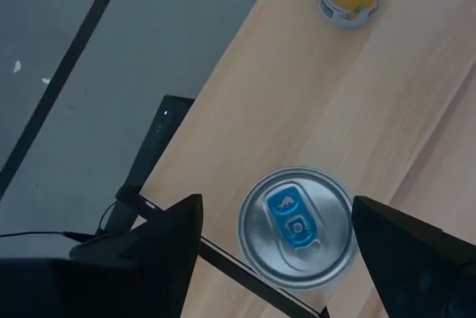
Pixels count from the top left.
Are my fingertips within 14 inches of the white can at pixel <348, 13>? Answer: yep
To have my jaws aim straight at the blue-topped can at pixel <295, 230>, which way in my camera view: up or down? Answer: down
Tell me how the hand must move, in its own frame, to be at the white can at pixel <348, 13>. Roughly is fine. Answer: right by 2 inches, up by 4 inches, forward by 7 inches
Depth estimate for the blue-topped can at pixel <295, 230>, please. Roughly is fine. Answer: approximately 5 inches
